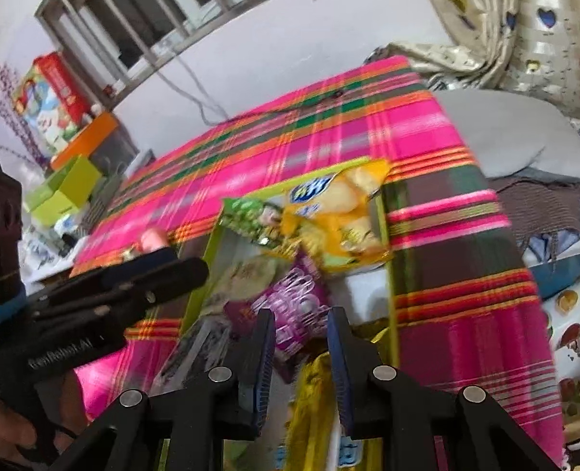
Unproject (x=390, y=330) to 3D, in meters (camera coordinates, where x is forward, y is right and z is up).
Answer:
(0.140, 0.051, -0.049)

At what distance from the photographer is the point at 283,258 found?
0.212m

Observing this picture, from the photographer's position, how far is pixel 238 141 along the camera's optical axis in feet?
1.620

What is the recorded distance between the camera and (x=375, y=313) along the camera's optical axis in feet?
0.592

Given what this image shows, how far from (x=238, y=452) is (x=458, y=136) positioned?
12.68 inches

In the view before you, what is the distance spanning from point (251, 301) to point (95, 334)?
9.6 centimetres

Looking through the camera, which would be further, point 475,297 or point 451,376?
point 475,297

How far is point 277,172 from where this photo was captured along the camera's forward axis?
0.357 m

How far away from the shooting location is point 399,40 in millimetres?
568

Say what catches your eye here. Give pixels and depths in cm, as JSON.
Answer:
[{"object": "gold packet", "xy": [325, 431], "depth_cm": 12.8}, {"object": "purple packet", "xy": [295, 302], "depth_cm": 16.2}]

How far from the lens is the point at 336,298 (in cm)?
20.2

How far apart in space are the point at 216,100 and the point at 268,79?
0.175 m

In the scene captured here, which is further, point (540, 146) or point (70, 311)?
point (540, 146)

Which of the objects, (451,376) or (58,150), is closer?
(451,376)

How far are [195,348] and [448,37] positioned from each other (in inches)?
31.26

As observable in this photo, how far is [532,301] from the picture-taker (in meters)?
0.130

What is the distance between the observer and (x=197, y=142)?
618mm

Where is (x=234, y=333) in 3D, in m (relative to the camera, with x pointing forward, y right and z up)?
(0.177, -0.035, -0.062)
